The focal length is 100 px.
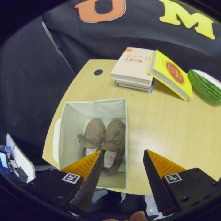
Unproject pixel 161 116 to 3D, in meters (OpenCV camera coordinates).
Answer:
(0.217, 0.027, 0.390)

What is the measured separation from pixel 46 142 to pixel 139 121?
460 mm

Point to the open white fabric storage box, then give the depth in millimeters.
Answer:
[71,117], 314 millimeters

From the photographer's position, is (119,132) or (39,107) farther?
(39,107)

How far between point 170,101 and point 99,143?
382mm

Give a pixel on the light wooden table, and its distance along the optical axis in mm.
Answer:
(184, 132), 336 mm

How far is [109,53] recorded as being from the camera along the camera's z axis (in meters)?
0.62

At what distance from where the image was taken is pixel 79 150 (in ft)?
1.14

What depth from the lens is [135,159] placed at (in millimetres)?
331

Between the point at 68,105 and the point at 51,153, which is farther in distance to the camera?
the point at 51,153

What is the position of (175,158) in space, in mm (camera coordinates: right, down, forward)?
(253, 219, 296)

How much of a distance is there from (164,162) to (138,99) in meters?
0.39

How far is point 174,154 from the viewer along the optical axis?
0.998 ft

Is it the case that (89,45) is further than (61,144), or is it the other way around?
(89,45)

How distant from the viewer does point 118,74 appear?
1.238ft

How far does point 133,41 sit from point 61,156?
733 millimetres

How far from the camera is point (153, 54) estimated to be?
0.37 m

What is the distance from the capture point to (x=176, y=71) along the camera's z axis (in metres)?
0.36

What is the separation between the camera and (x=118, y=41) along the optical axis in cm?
50.3
